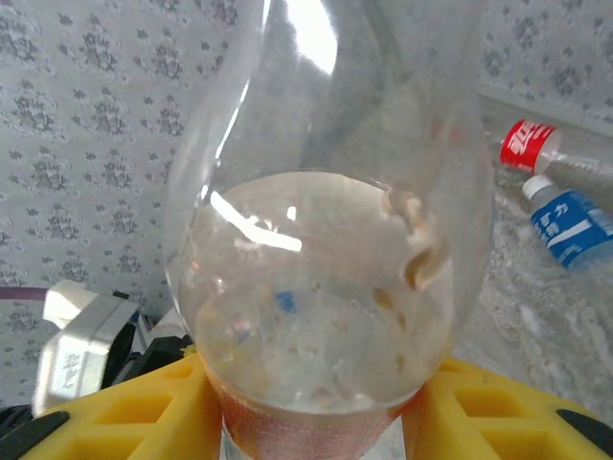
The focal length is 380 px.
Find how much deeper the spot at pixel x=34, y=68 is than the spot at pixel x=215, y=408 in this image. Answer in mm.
372

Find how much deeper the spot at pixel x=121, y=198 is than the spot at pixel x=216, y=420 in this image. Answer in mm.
511

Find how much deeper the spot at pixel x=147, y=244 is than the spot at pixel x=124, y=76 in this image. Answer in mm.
156

